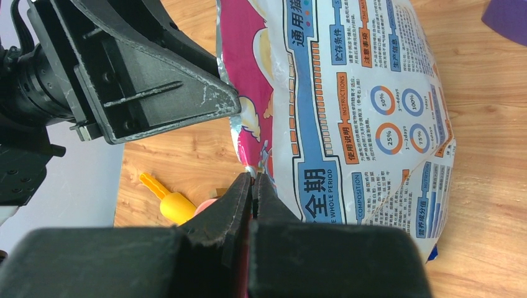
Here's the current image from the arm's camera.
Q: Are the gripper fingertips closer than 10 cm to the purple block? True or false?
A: False
